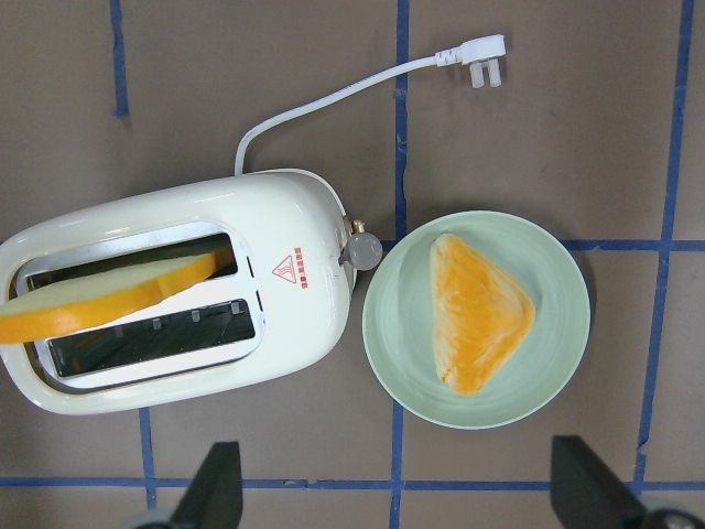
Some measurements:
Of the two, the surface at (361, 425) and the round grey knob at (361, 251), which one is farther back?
That would be the surface at (361, 425).

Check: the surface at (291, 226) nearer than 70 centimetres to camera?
Yes

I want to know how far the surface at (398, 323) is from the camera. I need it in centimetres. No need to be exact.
46 centimetres, roughly.

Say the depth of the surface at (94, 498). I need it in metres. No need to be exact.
Looks like 0.50 metres.

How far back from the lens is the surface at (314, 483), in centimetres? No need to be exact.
Around 49 centimetres.

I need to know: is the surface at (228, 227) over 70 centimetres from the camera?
No

